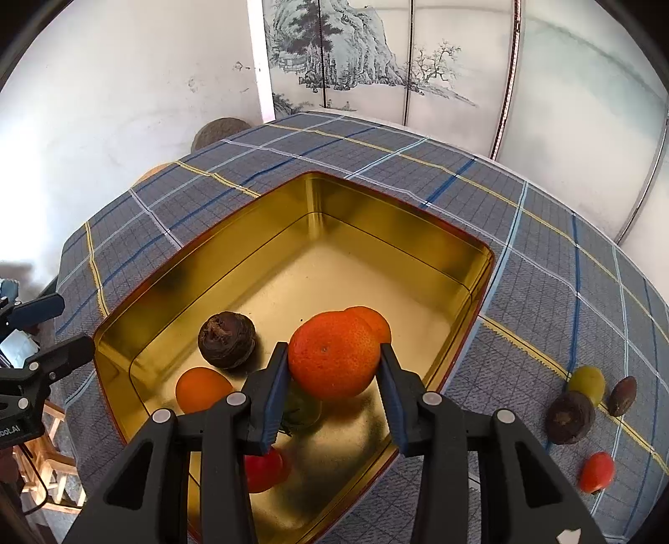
**Question:** How far from the camera would you say pixel column 495, row 177 is in m? Tell me briefly.
**Answer:** Depth: 0.324 m.

**Question:** Would you say pixel column 477, row 426 sits under 0.1 m away from the camera? Reply YES or NO.
**Answer:** YES

**Question:** Work out how far pixel column 306, row 367 is from the camera's viewpoint. In m, please. Tell me briefly.
**Answer:** Around 0.097 m.

**Question:** How far away does pixel column 340, row 137 sit from the point where this was shot in m? Answer in a sentence.
**Answer:** It's about 0.403 m away.

**Question:** From the viewpoint of this shot, is pixel column 265, row 305 under 0.28 m away? Reply YES or NO.
**Answer:** YES

**Question:** Depth estimate for pixel column 216, row 227, please. In m, please. Tell me briefly.
**Answer:** Depth: 0.173 m.

